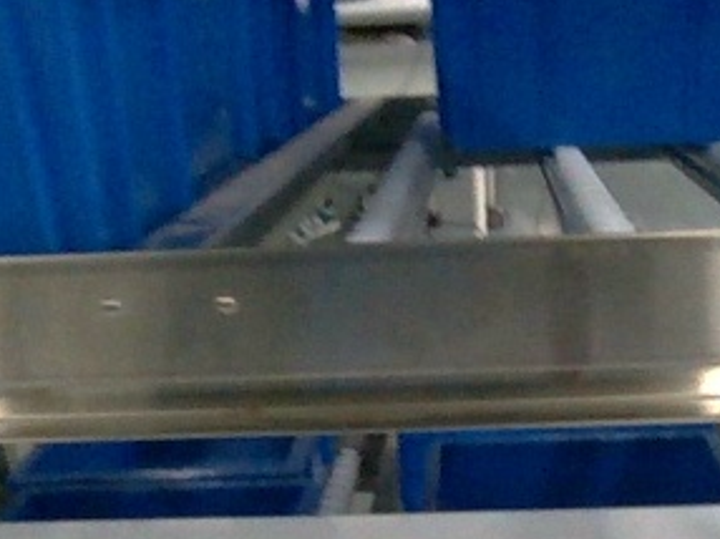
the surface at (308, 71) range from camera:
113 centimetres
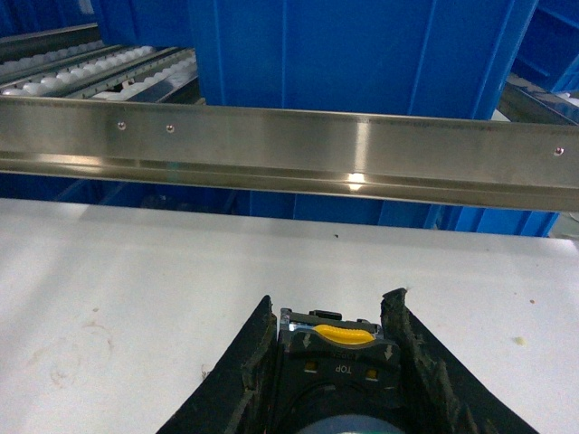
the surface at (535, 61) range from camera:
56 centimetres
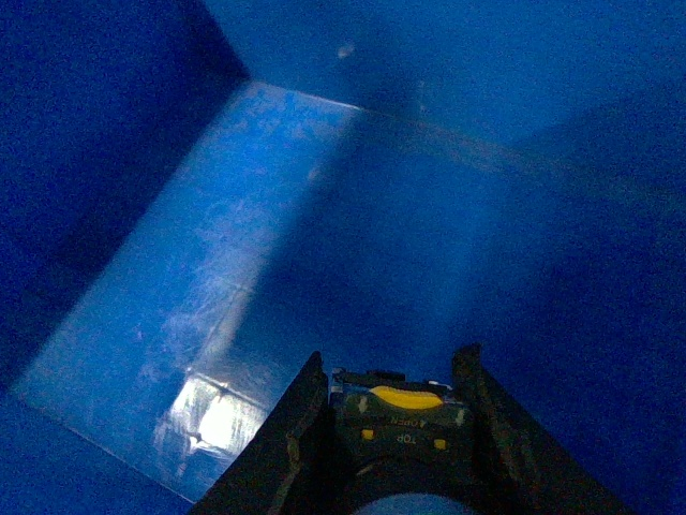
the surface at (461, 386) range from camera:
9 centimetres
